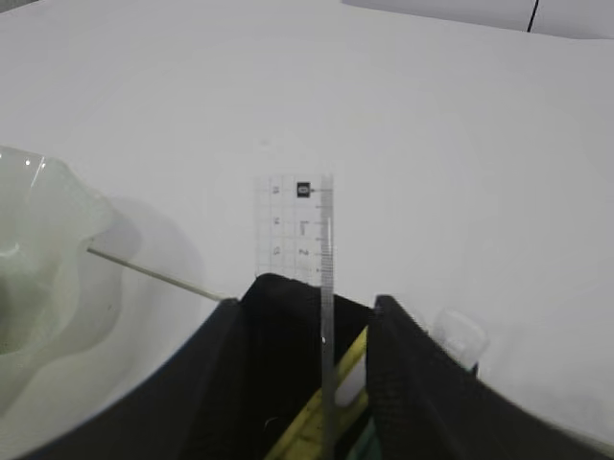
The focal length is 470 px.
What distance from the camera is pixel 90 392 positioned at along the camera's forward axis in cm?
23.6

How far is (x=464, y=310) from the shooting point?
0.275m

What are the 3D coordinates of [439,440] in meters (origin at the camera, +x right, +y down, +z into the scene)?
(0.018, 0.031, 0.064)

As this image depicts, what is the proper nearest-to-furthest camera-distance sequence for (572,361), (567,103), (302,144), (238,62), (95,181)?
(572,361)
(95,181)
(302,144)
(567,103)
(238,62)

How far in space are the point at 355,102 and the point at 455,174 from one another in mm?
148

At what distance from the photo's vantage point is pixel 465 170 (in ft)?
1.271

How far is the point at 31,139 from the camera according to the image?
42.0cm

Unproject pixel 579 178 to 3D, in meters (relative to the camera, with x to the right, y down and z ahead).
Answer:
(0.216, -0.026, 0.378)

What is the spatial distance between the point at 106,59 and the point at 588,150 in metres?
0.519

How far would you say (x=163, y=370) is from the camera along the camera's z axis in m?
0.084

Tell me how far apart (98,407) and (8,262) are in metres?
0.126

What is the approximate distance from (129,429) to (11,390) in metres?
0.213

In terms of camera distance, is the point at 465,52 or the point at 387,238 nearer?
the point at 387,238

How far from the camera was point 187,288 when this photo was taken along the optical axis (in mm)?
290

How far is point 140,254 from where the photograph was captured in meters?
0.311

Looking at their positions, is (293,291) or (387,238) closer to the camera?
(293,291)

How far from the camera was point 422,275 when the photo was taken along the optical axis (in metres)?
0.296

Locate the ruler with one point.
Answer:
[295, 225]
